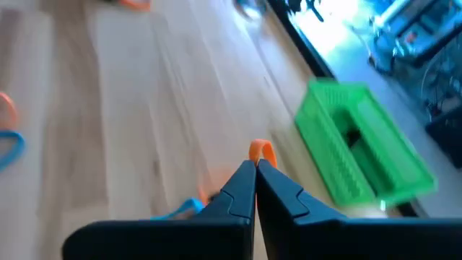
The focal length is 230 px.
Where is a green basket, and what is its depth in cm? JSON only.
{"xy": [372, 169], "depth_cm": 30.9}
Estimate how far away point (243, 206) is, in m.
0.063
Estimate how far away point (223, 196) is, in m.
0.069
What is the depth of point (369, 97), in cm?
31.8
